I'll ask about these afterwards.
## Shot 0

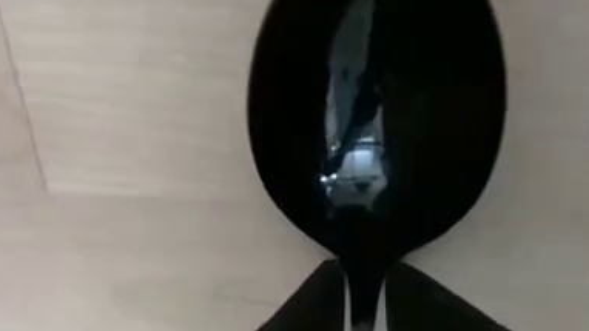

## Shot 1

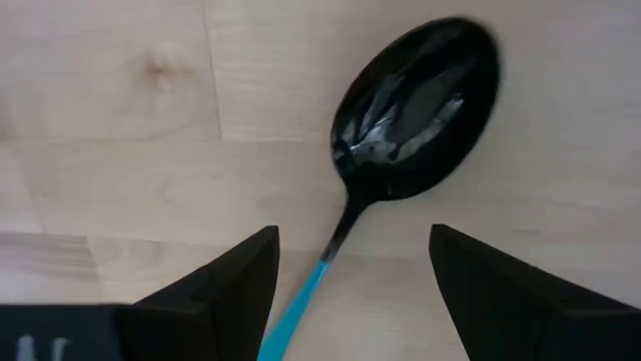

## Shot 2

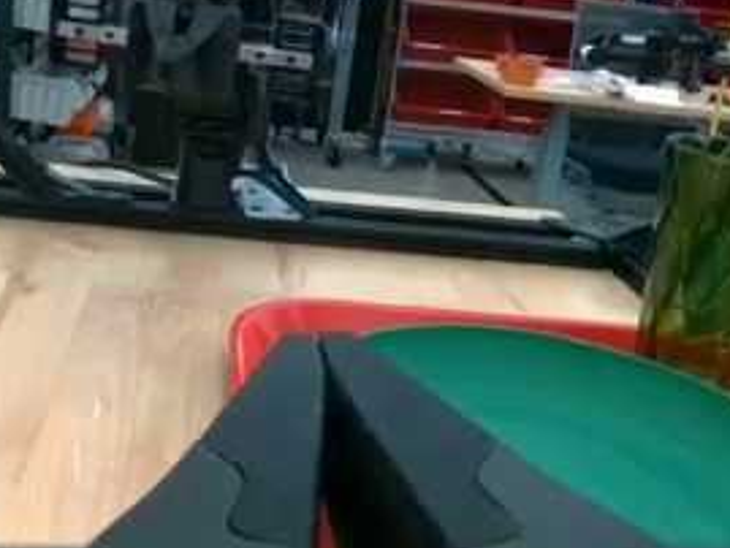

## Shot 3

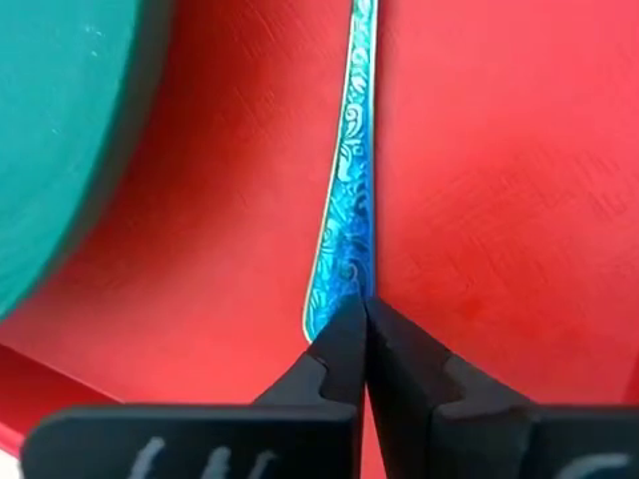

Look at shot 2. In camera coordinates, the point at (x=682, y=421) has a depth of 49.4 centimeters.
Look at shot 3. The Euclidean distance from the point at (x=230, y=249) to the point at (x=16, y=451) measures 10.5 centimeters.
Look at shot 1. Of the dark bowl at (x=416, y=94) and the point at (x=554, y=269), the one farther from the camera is the point at (x=554, y=269).
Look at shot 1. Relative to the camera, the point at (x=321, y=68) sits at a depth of 11.0 centimeters.
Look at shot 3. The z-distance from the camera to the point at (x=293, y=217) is 12.3 centimeters.
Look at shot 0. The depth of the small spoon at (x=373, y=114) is 8.5 centimeters.
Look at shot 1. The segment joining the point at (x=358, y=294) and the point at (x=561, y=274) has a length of 8.0 centimeters.
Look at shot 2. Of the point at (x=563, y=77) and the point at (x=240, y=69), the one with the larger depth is the point at (x=563, y=77).
